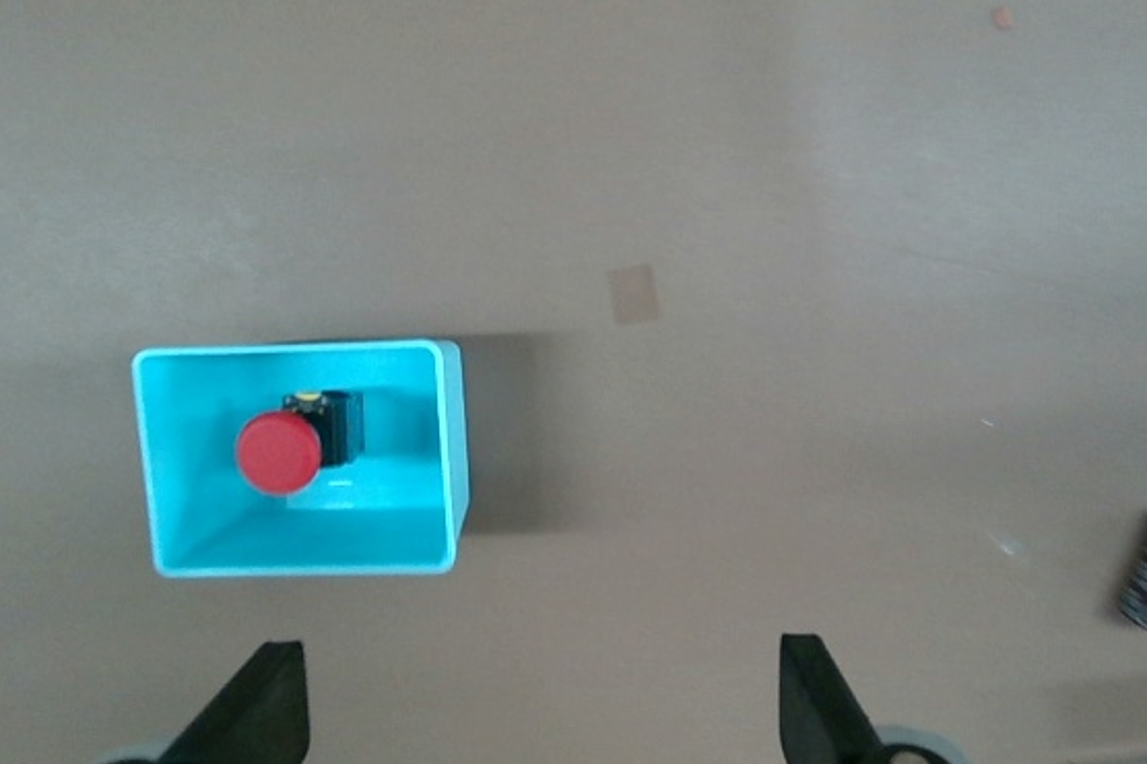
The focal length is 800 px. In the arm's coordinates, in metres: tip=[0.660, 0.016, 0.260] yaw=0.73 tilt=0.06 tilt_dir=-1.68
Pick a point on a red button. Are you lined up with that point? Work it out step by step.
Red button: at (277, 449)
Spot straight below the gripper: (603, 405)
Offset right in the image ~ -0.142 m
Offset up in the image ~ -0.002 m
Image right, in the arm's axes = (cos(yaw), sin(yaw)) = (cos(0.73), sin(0.73)) = (0.745, 0.667)
Image up, in the arm's axes = (-sin(yaw), cos(yaw)) = (-0.667, 0.745)
Move = offset right * image right + offset up * image up = -0.142 * (0.745, 0.667) + (-0.002) * (-0.667, 0.745) = (-0.104, -0.096) m
Target = tip + move = (0.660, 0.016) + (-0.104, -0.096) = (0.556, -0.080) m
Length of the move = sqrt((-0.104)**2 + (-0.096)**2) = 0.142 m
Lined up (within 0.02 m)? 0.142 >= 0.02, so no
